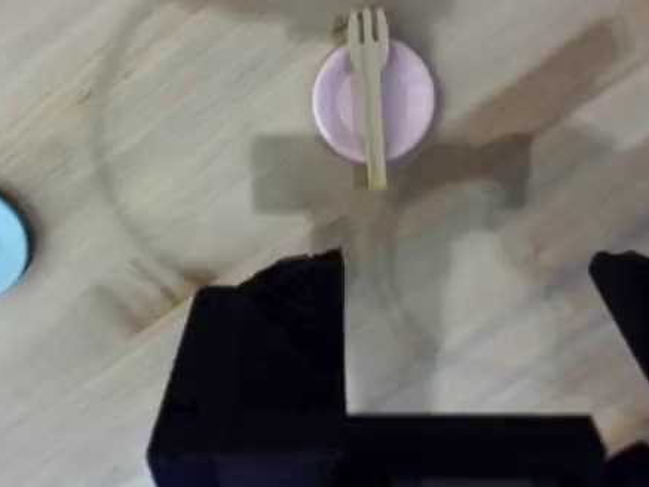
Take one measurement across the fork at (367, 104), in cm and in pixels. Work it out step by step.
True size ~ 10.5 cm
Edges: (367, 6), (367, 172)
Size in the image = 172 - 6 = 166 px
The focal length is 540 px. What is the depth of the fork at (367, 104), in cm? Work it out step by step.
Depth = focal length * true size / size in the image = 540 * 10.5 / 166 = 34.2 cm
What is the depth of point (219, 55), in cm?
34.1
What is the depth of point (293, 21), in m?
0.340
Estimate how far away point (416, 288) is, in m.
0.396
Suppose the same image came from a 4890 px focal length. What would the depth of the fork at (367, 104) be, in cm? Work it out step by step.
Depth = focal length * true size / size in the image = 4890 * 10.5 / 166 = 309.3 cm
